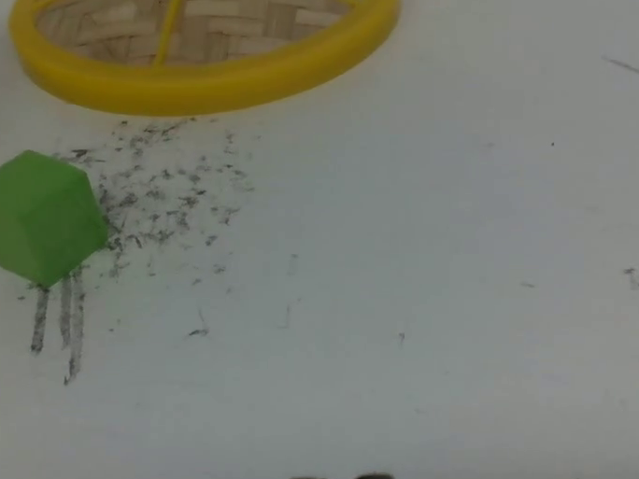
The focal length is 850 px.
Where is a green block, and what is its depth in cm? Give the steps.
Pixel: (37, 218)
Edges: (4, 164), (72, 268)
Size in pixels = sqrt((72 - 4)^2 + (268 - 164)^2) = 124 px
True size: about 4.7 cm
Depth = focal length * true size / size in pixels = 850 * 4.7 / 124 = 32.2 cm
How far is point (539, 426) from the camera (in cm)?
25.7
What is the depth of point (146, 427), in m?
0.271
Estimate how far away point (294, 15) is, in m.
0.427
